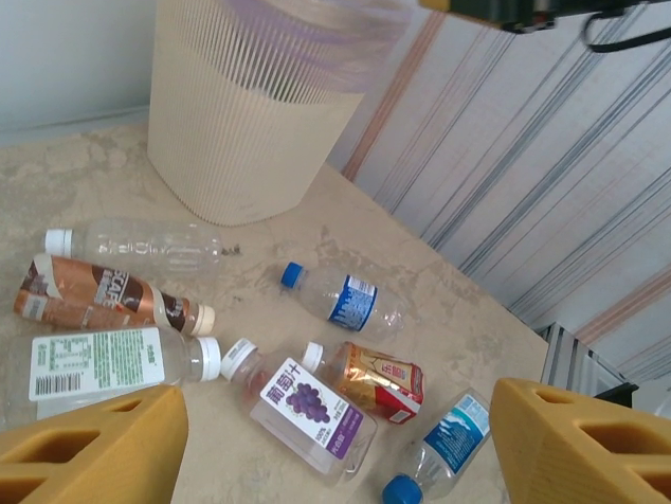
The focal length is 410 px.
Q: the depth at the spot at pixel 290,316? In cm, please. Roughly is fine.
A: I'd say 50 centimetres.
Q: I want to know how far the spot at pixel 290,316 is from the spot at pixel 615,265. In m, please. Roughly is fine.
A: About 0.52 metres.
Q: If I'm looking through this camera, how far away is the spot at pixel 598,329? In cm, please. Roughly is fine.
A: Somewhere near 71 centimetres.
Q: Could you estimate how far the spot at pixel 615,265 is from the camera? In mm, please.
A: That's 653 millimetres.
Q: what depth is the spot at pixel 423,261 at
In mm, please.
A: That's 693 millimetres.
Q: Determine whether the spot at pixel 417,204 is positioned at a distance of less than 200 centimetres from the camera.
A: Yes.
